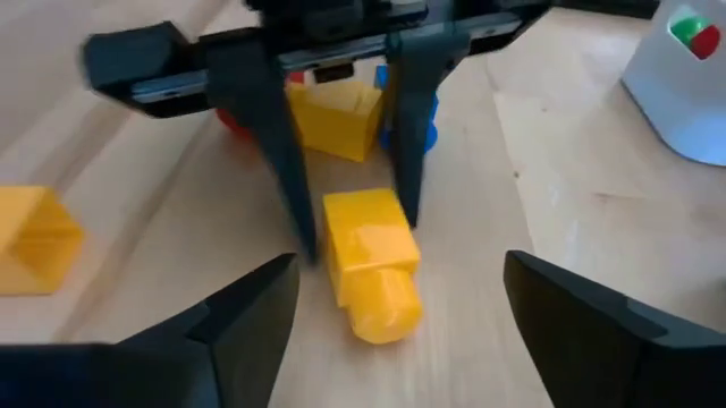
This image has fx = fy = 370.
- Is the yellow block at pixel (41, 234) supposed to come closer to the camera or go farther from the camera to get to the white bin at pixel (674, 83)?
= farther
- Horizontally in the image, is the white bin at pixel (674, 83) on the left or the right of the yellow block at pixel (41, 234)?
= right
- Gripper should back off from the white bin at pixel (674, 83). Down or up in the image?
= down
